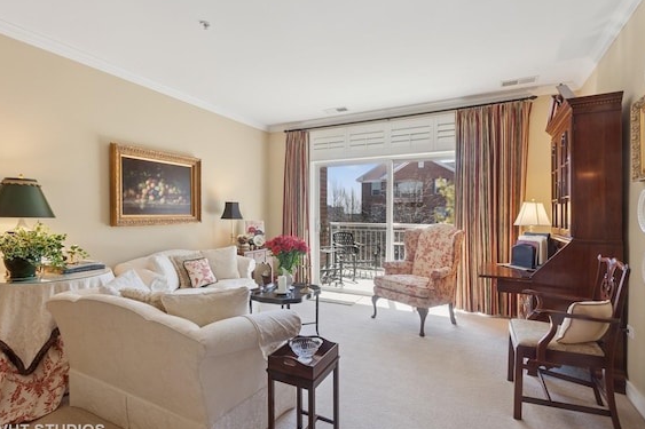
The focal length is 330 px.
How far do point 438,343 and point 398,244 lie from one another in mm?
1921

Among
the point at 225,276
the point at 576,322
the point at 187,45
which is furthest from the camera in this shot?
the point at 225,276

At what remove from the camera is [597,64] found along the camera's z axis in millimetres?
3283

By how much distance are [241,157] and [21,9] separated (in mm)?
3038

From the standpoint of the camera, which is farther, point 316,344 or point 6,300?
point 6,300

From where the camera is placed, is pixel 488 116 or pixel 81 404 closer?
pixel 81 404

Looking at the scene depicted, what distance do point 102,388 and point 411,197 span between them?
423 centimetres

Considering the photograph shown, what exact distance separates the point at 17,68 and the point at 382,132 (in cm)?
416

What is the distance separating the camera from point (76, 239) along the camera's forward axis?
301 centimetres

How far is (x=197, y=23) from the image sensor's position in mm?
2539

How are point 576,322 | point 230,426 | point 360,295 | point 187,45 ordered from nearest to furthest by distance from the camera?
point 230,426 < point 576,322 < point 187,45 < point 360,295

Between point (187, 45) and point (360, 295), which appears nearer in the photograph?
point (187, 45)

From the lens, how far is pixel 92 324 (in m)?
1.87

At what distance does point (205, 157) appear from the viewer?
4.48 meters

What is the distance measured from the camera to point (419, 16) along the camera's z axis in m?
2.51

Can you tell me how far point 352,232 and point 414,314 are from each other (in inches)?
67.2

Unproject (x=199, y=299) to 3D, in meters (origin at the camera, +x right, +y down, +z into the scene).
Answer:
(-0.68, 0.47, 1.77)

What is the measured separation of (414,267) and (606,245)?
6.53 ft

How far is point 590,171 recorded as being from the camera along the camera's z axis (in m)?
2.61

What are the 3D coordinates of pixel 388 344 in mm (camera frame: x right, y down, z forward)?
(652, 1296, 3291)

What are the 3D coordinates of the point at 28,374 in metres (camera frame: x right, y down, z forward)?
(-2.01, 1.09, 2.14)

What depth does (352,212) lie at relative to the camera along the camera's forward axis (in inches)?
214

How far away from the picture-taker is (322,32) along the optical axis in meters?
2.71
